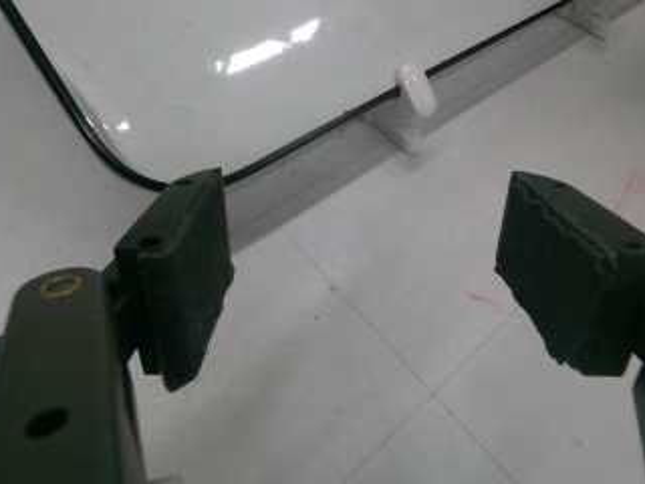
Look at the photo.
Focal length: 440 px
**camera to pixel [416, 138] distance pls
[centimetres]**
I'd estimate 19.7cm.

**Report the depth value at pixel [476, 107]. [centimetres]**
I'd say 22.0cm.

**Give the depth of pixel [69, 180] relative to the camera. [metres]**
Estimated at 0.181m.

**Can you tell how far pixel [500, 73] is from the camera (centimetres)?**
The depth is 23.7cm.

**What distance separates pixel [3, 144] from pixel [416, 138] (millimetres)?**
Roughly 178mm in a straight line.

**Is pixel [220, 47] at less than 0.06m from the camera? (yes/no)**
No

